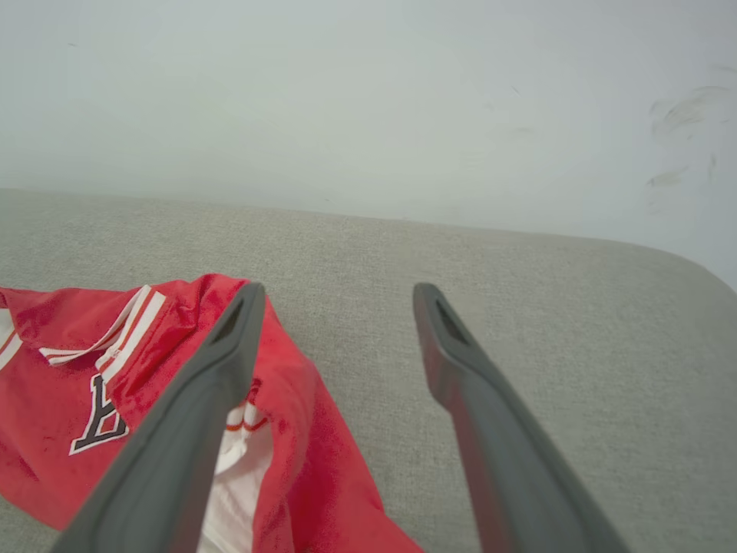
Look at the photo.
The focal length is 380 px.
Which object has the greater depth, point [9, 445] or point [180, 113]?
=> point [180, 113]
Would you say point [653, 230] sits under 1 m away from the camera? Return a boolean.
=> True
Estimate how far from the lens point [624, 228] is. Use metres.
=> 0.595
Determine whether point [167, 458] is positioned farther from the camera than point [551, 29]. Return a boolean.
=> False
Measure point [653, 230] to point [9, 445], straight line. Use metres.
=> 0.767
